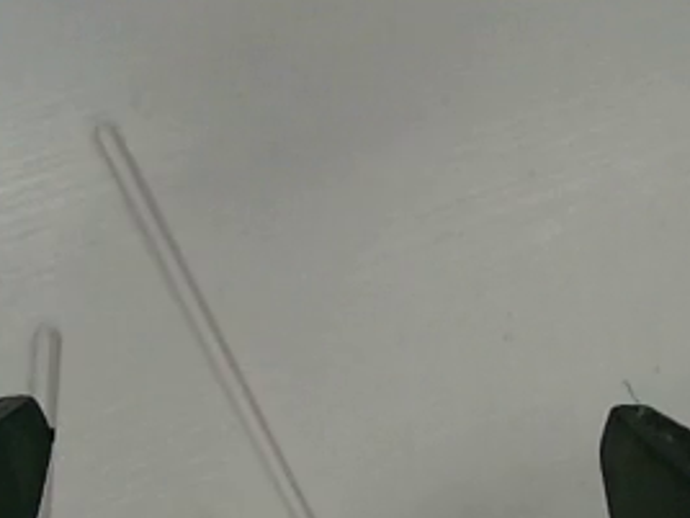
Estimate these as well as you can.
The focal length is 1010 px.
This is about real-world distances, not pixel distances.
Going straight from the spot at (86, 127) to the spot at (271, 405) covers 118 mm.
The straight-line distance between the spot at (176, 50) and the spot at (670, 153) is 191 mm.
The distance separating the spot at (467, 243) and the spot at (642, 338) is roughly 78 mm.
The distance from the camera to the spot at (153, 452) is 351 mm.
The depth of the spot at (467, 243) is 374 mm.
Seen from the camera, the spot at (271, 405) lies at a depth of 358 mm.
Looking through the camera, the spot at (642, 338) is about 382 mm away.
